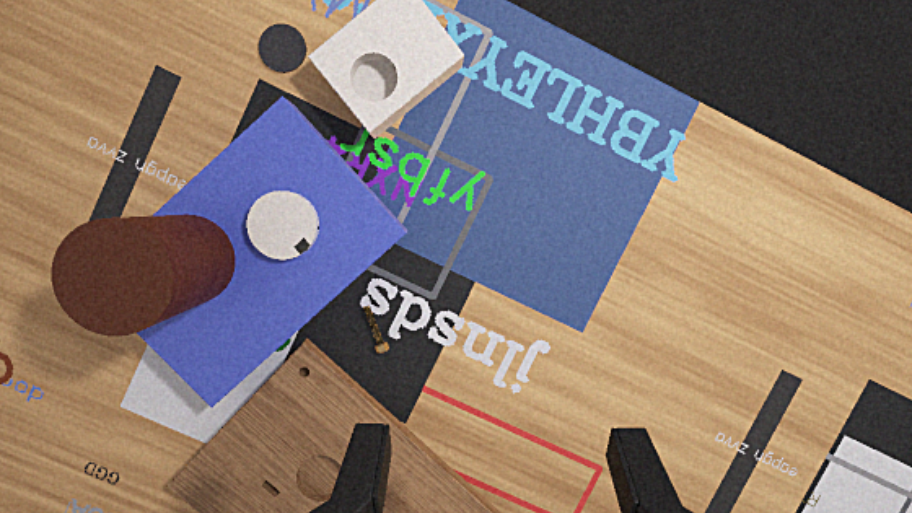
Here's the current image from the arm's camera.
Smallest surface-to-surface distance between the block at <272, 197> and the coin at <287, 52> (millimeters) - 17 millimetres
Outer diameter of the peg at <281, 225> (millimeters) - 33 millimetres
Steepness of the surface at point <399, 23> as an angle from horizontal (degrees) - 0°
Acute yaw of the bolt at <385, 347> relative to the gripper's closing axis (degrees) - 70°
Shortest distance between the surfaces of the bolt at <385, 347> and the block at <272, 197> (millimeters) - 15 millimetres
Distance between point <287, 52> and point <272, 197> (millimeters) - 81 millimetres
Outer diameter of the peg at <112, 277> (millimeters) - 45 millimetres
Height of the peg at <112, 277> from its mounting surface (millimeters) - 62 millimetres
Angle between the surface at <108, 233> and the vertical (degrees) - 90°
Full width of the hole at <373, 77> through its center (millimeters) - 23 millimetres
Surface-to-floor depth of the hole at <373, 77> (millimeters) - 12 millimetres
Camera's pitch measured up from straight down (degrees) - 7°
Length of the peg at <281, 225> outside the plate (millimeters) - 7 millimetres
